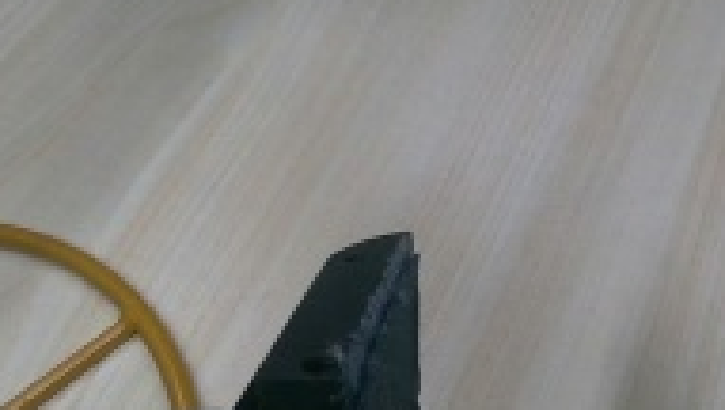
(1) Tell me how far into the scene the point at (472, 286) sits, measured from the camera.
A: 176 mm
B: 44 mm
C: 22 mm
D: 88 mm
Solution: A: 176 mm
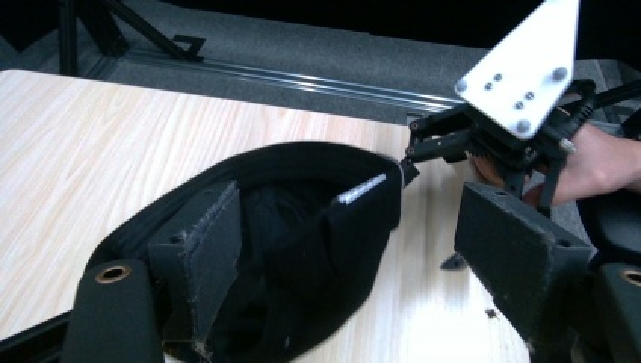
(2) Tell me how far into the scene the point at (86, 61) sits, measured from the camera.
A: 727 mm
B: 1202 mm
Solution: B: 1202 mm
